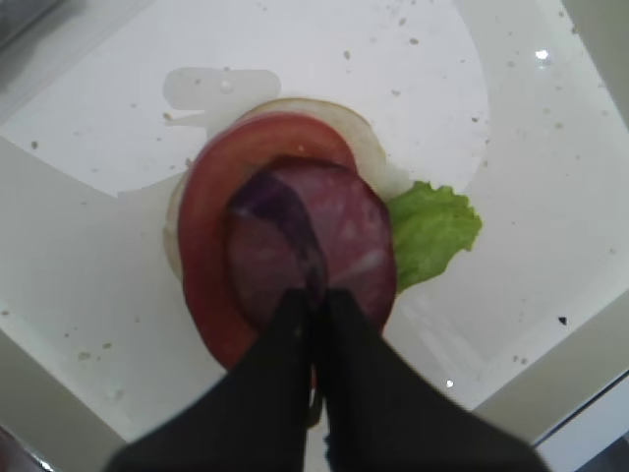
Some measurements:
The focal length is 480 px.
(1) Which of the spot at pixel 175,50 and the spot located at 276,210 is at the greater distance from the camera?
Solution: the spot at pixel 175,50
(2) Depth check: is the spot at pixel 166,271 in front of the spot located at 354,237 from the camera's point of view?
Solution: nope
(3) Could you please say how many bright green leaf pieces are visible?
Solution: One
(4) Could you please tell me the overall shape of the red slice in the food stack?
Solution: Roughly round or oval
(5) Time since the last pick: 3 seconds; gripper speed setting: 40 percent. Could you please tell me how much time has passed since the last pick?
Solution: 3 seconds
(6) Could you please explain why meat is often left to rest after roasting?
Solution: Resting helps the meat hold on to its juices when it is cut.
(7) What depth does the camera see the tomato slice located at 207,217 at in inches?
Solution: 5.9 inches
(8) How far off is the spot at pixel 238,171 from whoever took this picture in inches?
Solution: 5.8 inches
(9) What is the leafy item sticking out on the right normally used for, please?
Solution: Eating, as in salads or sandwiches
